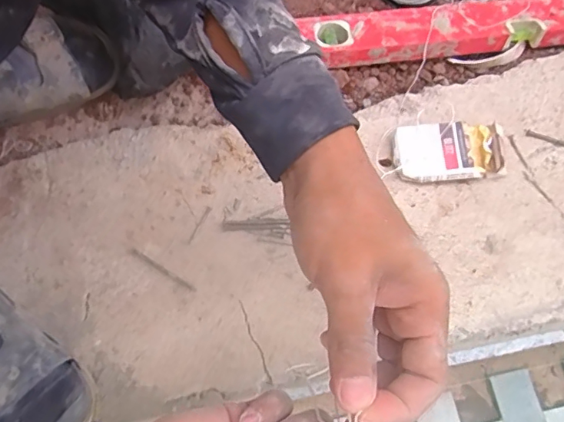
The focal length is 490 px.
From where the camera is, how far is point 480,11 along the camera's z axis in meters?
0.56

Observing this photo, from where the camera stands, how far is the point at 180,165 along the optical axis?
1.617 ft

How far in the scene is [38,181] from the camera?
0.49 metres

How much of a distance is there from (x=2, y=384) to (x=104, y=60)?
0.34m

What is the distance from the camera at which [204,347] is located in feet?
1.39

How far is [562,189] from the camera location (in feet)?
1.56

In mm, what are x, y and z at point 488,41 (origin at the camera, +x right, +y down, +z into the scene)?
(233, -191, 547)

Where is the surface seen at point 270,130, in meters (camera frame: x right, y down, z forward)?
(-0.005, -0.039, 0.237)

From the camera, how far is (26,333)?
0.39 m

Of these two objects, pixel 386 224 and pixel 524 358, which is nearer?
pixel 386 224

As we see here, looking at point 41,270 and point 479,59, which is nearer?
point 41,270

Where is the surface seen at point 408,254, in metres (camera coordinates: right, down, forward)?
(0.055, 0.019, 0.213)

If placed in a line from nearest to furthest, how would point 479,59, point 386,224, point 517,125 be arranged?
point 386,224
point 517,125
point 479,59

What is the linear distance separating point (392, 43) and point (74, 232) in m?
0.38

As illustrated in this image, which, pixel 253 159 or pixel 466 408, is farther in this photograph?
pixel 466 408

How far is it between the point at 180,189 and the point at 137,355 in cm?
15.9

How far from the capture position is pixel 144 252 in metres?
0.46

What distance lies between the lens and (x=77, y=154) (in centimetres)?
50.4

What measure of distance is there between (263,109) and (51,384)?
0.29 meters

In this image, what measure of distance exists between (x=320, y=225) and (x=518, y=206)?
33.0 cm

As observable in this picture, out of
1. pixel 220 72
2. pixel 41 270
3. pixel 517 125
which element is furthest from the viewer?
pixel 517 125

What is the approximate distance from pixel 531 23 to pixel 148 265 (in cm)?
49.2

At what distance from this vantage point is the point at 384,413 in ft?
0.69
